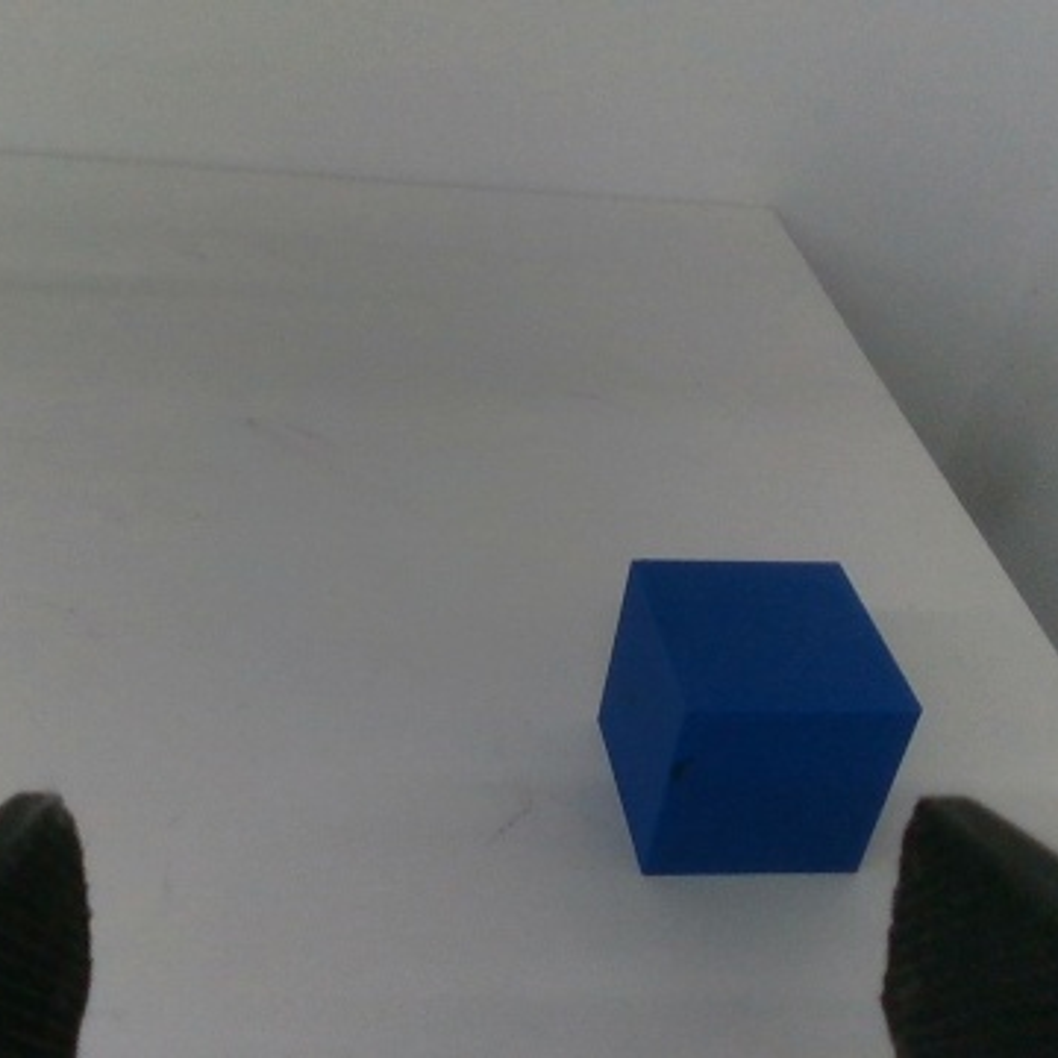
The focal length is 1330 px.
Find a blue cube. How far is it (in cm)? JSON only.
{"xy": [762, 709], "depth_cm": 27.2}
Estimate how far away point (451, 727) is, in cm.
33.6
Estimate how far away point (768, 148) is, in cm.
62.3
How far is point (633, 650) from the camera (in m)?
0.309
